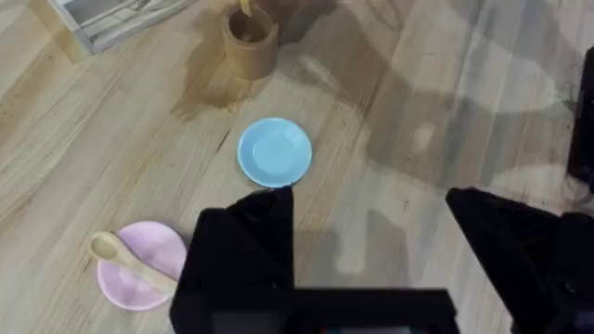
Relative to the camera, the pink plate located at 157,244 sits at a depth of 32.2 cm.
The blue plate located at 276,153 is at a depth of 36.8 cm.
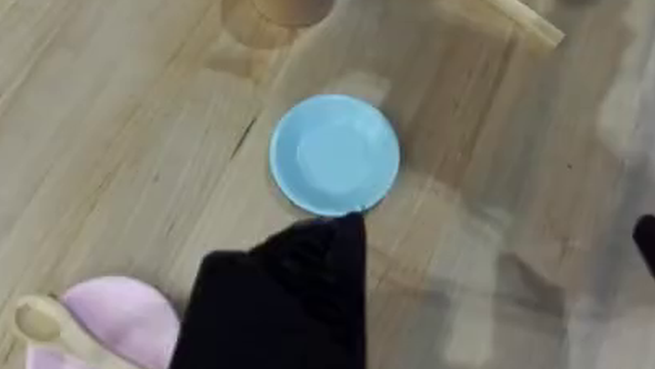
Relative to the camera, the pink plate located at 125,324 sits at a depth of 33.0 cm.
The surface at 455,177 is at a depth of 37.2 cm.
